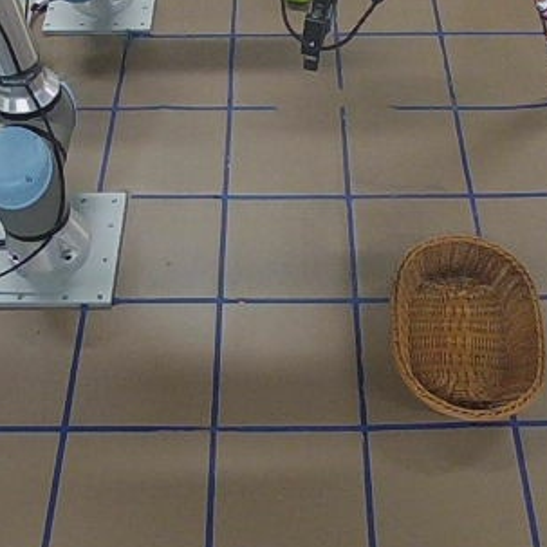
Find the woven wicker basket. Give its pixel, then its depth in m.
(479, 296), 1.162 m
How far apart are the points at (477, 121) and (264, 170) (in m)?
0.46
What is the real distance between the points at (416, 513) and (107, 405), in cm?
51.7
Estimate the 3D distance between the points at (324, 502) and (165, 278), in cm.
49.4
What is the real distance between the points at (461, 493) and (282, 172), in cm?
70.7
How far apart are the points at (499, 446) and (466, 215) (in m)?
0.46
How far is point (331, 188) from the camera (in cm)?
131.3
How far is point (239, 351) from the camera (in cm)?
113.3
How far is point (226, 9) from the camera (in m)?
1.59
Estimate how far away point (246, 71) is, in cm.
147.4
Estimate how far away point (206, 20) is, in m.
1.57
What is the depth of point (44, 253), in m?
1.14
